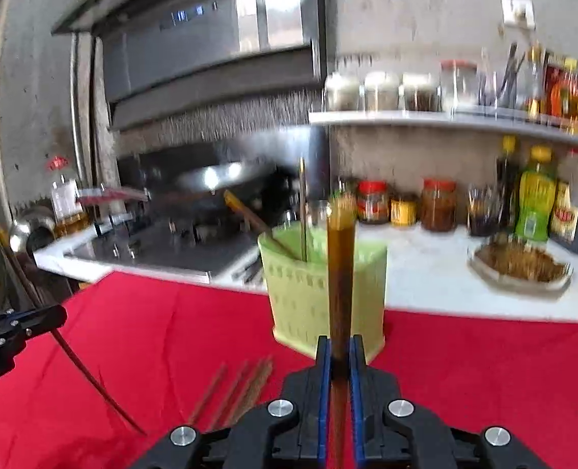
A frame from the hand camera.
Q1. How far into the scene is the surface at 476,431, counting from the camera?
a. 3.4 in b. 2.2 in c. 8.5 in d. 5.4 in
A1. c

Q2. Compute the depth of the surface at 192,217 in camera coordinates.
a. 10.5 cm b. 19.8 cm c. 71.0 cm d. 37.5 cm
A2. c

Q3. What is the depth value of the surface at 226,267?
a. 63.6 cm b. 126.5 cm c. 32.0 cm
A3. a

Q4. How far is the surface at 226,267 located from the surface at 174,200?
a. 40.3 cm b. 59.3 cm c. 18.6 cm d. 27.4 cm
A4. c

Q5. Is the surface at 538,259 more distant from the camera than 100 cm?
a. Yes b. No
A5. b

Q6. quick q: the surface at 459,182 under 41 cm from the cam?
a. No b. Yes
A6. a

